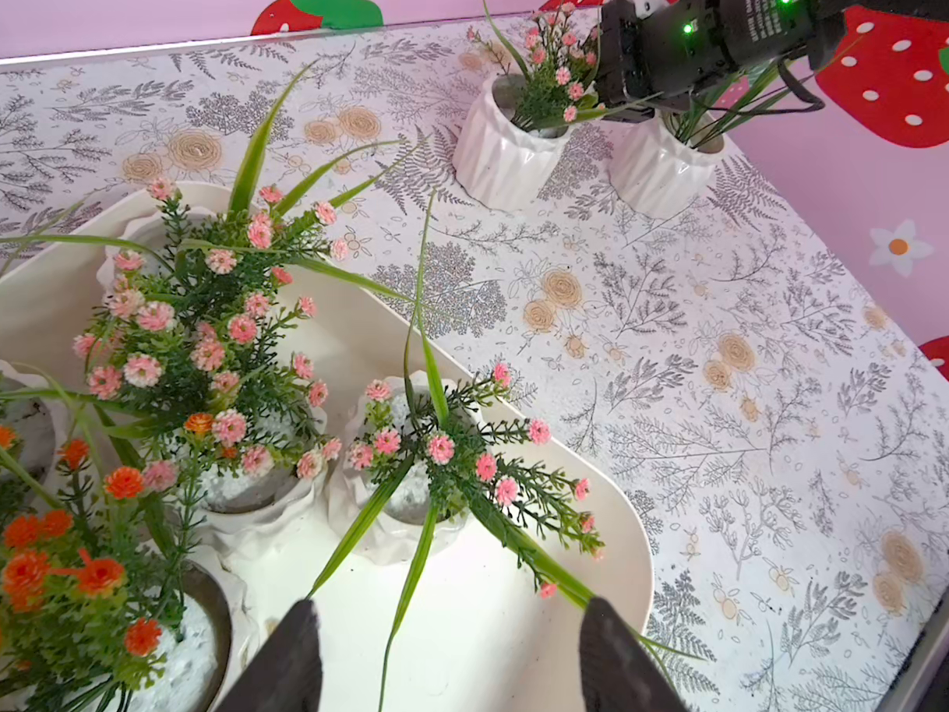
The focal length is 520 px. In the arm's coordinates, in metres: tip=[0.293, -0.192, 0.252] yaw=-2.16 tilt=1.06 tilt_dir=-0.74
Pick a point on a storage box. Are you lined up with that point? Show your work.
Storage box: at (633, 547)
Going straight down, the gripper lands at: (344, 659)
Offset right in the image ~ 0.149 m
Offset up in the image ~ 0.049 m
Image right, in the arm's axes = (cos(yaw), sin(yaw)) = (cos(-2.16), sin(-2.16)) = (-0.556, -0.831)
Image up, in the arm's axes = (-sin(yaw), cos(yaw)) = (0.831, -0.556)
Move = offset right * image right + offset up * image up = 0.149 * (-0.556, -0.831) + 0.049 * (0.831, -0.556) = (-0.042, -0.151) m
Target = tip + move = (0.293, -0.192) + (-0.042, -0.151) = (0.251, -0.343) m
Length of the move = sqrt((-0.042)**2 + (-0.151)**2) = 0.157 m
Lined up (within 0.02 m)? 0.157 >= 0.02, so no
